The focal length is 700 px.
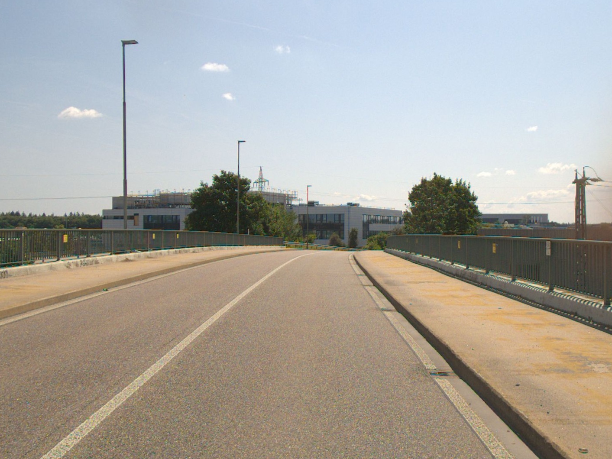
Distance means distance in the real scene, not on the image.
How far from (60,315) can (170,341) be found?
3311 mm

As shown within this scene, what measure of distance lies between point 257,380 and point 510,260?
32.5 ft

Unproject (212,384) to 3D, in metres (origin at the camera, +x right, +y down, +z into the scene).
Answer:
(-0.90, 1.42, 6.80)

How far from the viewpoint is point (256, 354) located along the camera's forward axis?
8283mm

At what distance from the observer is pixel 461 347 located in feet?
26.2

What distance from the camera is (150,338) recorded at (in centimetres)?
939

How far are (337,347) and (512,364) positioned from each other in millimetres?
2384

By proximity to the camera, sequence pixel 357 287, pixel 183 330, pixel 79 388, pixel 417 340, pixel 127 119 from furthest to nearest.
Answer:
pixel 127 119
pixel 357 287
pixel 183 330
pixel 417 340
pixel 79 388

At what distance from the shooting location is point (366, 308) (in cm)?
1320

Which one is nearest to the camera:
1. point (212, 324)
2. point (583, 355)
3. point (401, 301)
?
point (583, 355)

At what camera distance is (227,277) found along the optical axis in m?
20.7

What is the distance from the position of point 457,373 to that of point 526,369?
2.67 feet

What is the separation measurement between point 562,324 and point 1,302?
9.16 metres

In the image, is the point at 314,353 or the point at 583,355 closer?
the point at 583,355

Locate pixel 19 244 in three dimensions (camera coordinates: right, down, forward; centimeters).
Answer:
(-729, 37, 1807)

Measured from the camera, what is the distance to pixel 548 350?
307 inches

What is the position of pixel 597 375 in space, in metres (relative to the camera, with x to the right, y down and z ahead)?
(2.75, 1.32, 6.53)

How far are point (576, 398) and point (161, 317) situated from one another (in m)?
7.53

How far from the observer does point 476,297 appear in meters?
13.7

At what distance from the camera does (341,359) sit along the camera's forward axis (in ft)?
26.5

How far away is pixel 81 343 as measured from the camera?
8986 millimetres

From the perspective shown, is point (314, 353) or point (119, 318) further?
point (119, 318)
